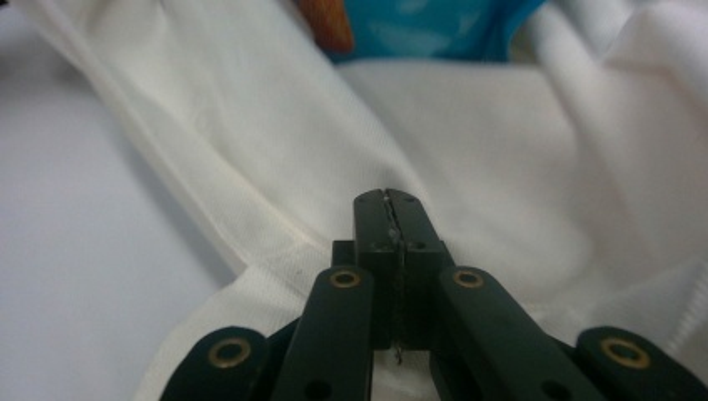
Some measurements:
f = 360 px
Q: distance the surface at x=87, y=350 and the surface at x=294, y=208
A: It comes to 9.6 cm.
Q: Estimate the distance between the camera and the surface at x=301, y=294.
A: 12.0 cm from the camera.
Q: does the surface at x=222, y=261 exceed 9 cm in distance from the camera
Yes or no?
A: Yes.
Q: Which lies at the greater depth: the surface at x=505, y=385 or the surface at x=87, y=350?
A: That would be the surface at x=87, y=350.
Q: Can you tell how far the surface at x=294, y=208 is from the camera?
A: Roughly 15.1 cm.
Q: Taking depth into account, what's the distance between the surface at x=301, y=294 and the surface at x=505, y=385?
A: 8.2 cm or so.
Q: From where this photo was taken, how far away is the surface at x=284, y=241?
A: Looks like 14.2 cm.
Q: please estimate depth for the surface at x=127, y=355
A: Roughly 13.7 cm.
